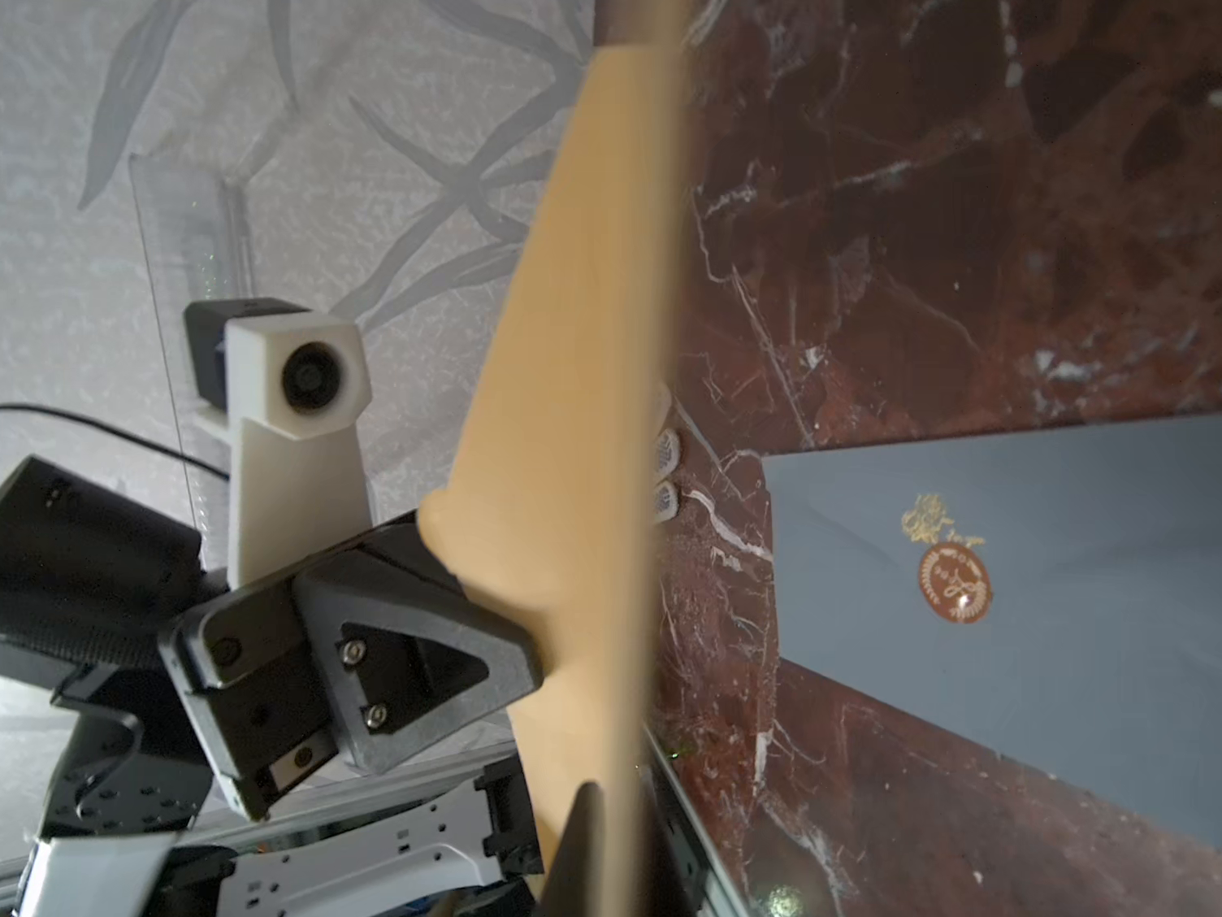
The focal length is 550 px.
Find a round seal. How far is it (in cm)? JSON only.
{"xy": [955, 580], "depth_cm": 21.5}
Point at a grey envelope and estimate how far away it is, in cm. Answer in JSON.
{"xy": [1182, 658], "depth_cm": 15.4}
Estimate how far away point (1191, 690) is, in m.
0.153
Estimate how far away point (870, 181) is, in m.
0.240
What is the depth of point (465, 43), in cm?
53.0
